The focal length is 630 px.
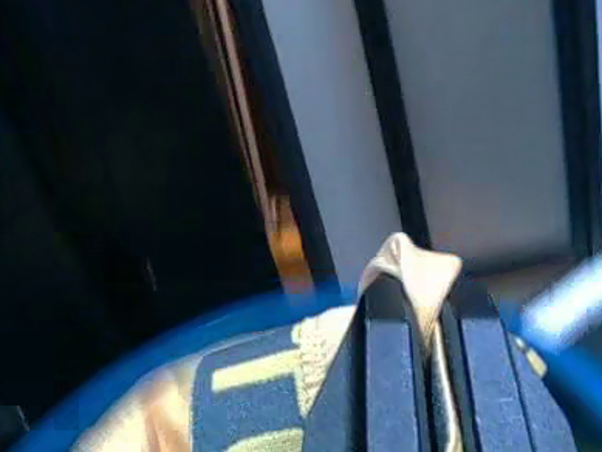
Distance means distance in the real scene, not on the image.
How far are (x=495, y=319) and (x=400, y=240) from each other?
0.03m

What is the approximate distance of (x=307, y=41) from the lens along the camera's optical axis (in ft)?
2.80

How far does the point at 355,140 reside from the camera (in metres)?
0.95

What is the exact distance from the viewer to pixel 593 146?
1015mm

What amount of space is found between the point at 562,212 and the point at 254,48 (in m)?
0.62

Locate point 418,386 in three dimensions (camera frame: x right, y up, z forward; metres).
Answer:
(0.015, -0.020, 0.077)

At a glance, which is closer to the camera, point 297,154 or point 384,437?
point 384,437

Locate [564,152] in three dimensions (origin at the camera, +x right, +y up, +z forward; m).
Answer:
(0.448, 0.125, 1.033)

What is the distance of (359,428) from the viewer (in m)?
0.07

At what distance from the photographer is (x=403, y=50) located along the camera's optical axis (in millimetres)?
960

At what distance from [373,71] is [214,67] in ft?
1.87

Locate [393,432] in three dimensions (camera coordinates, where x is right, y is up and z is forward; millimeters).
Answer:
(11, -23, 71)

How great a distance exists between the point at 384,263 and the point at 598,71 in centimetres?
102.3

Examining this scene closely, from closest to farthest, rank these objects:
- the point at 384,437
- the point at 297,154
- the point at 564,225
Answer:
1. the point at 384,437
2. the point at 297,154
3. the point at 564,225

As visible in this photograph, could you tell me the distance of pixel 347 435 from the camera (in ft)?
0.24

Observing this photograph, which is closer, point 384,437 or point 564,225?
point 384,437

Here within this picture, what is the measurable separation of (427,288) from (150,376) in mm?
260

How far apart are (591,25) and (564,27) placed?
0.04 m

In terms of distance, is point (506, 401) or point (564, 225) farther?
point (564, 225)

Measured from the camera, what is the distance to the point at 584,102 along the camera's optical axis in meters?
0.98

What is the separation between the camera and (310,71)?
2.815 feet

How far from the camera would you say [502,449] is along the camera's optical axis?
70 millimetres

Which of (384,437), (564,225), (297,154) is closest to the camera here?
(384,437)
